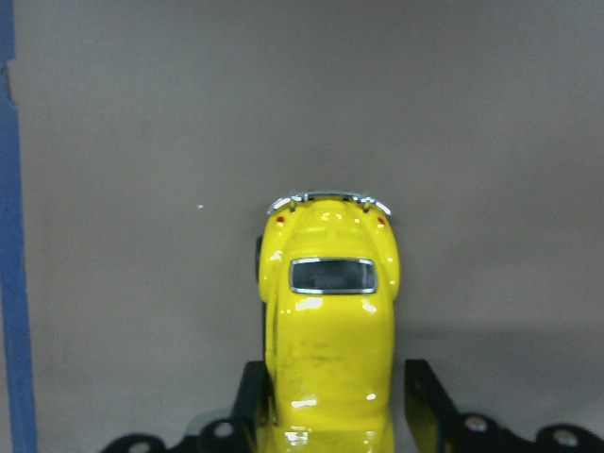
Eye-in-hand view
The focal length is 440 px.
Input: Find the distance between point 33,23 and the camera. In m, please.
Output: 0.146m
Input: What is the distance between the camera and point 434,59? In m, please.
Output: 0.149m
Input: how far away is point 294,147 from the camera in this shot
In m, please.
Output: 0.153m
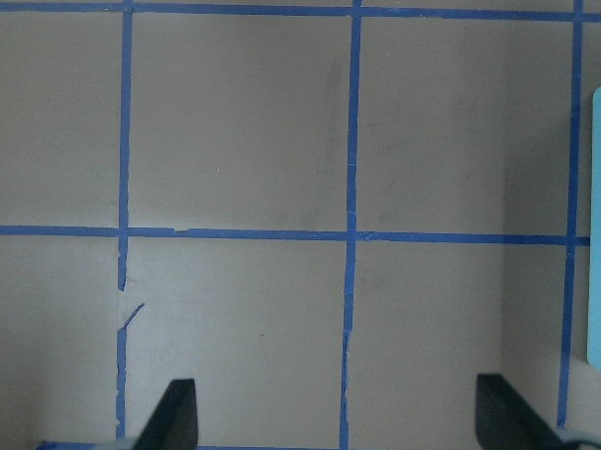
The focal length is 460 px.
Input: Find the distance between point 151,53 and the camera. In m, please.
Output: 0.484m
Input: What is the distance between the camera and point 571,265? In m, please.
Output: 0.494m
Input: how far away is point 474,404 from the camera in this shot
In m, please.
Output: 0.502m
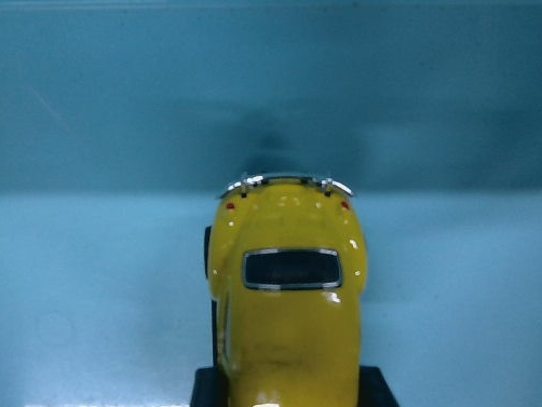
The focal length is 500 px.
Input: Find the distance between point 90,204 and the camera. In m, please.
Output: 0.171m
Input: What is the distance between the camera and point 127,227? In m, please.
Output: 0.173m
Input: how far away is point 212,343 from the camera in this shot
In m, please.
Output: 0.181m
